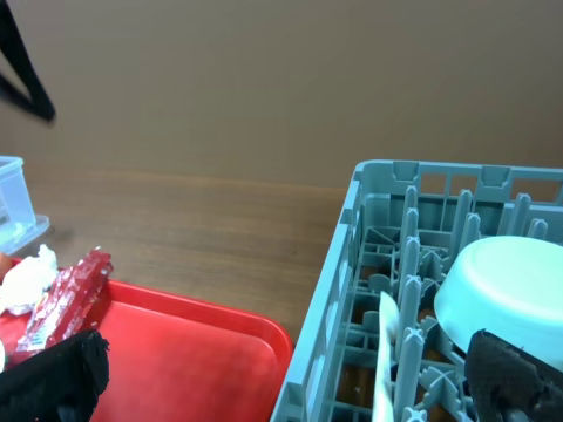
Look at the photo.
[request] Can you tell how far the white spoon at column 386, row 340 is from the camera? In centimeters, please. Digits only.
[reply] 28.3
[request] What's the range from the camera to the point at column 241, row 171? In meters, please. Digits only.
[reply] 0.679
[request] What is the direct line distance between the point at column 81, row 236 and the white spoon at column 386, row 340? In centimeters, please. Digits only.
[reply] 43.8
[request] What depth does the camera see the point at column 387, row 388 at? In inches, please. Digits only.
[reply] 9.9
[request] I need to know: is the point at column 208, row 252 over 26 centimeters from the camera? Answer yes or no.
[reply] yes
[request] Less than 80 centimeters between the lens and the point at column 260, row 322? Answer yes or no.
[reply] yes
